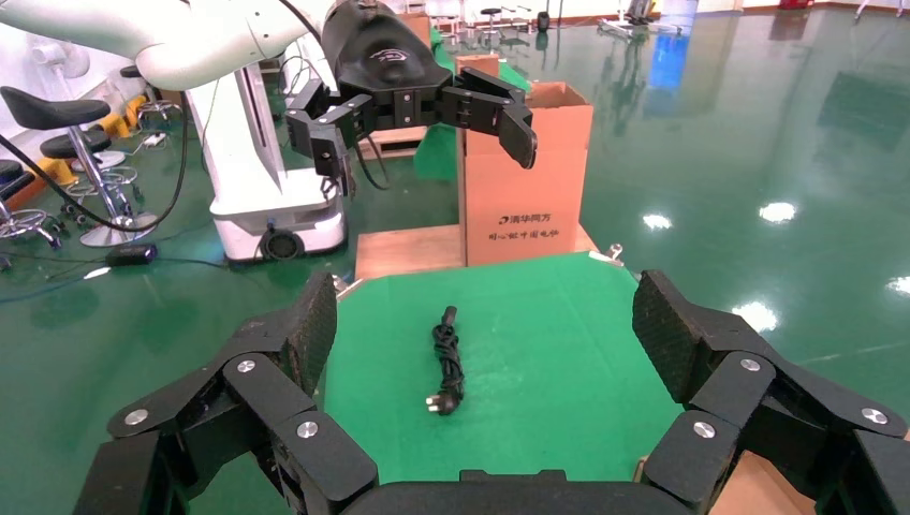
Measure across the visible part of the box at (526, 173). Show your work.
Real size ≈ 22.0 cm
Endpoints: (463, 175), (584, 172)
Size in the image = √((584 - 463)² + (175 - 172)²) = 121 px
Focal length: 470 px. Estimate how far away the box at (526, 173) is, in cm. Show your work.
Depth = focal length × real size / size in the image = 470 × 22.0 / 121 = 85.5 cm
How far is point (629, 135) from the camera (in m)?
1.69
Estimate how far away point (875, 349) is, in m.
0.77
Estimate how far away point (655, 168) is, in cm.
143.4
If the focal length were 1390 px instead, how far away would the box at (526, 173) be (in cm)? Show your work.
Depth = focal length × real size / size in the image = 1390 × 22.0 / 121 = 252.7 cm
